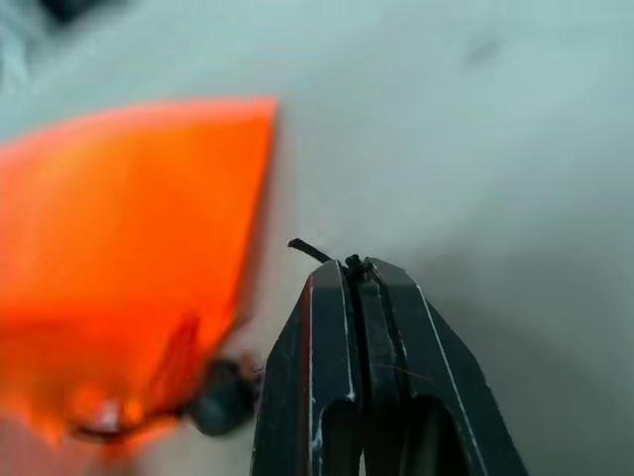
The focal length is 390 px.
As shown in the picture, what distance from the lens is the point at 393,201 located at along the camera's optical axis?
5.01 inches

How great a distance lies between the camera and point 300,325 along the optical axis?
0.07 m

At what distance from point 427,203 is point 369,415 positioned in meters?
0.08

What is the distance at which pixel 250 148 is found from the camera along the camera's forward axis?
0.539 feet

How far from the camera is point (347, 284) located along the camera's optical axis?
78 millimetres

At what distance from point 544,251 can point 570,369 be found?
31 mm

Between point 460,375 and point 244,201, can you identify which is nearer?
point 460,375

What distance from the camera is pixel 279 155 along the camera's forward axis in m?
0.16

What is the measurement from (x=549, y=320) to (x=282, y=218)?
0.280 feet

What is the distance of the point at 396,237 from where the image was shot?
0.12 metres

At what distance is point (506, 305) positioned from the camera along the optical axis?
9.4 cm

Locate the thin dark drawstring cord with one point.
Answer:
(309, 249)

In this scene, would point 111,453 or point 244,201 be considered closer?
point 111,453

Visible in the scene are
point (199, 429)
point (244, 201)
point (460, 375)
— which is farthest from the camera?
point (244, 201)

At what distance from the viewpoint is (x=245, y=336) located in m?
0.11

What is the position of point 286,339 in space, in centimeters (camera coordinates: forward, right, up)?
(6.6, -0.4, -1.7)

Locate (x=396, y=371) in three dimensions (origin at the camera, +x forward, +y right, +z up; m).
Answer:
(0.061, 0.013, -0.021)

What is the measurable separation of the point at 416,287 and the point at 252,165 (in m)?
0.10
